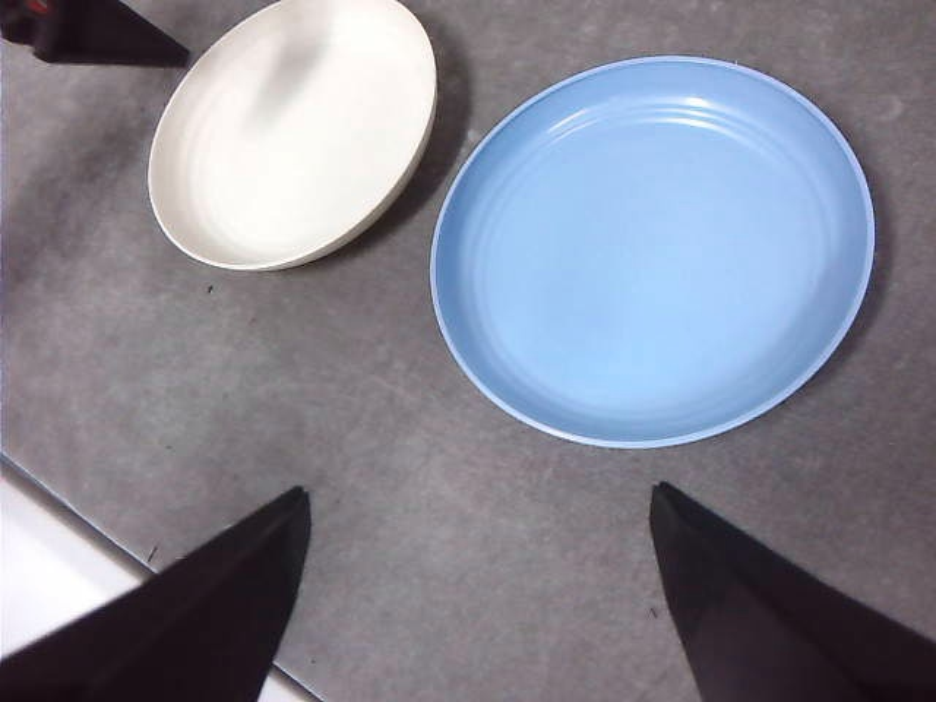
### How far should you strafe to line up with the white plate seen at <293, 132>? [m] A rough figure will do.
0.12 m left, roughly.

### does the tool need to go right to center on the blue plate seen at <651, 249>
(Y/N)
Y.

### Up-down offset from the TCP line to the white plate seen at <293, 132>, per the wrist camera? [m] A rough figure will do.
Shift 0.05 m up to line up.

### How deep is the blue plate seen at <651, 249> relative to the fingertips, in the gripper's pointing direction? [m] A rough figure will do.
Roughly 0.22 m.

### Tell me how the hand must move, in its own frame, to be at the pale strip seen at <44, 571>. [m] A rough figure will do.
It's 0.25 m left, 0.18 m down and 0.20 m forward.

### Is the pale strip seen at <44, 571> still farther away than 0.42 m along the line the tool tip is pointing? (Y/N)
N.

